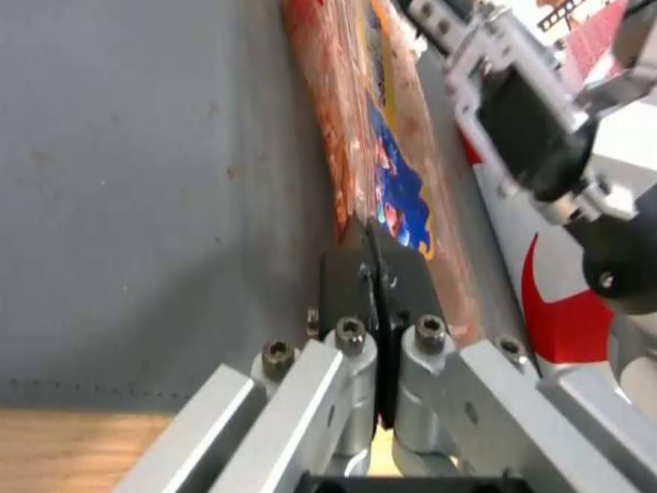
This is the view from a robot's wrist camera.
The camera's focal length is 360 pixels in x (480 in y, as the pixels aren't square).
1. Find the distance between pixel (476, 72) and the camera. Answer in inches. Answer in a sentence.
Looking through the camera, pixel (476, 72) is about 6.2 in away.
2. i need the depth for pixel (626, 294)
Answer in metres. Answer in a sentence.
Pixel (626, 294) has a depth from the camera of 0.168 m.
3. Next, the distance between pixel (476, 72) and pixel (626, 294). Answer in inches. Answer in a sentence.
The direct distance between pixel (476, 72) and pixel (626, 294) works out to 4.2 in.
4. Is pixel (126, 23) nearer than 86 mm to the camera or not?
no
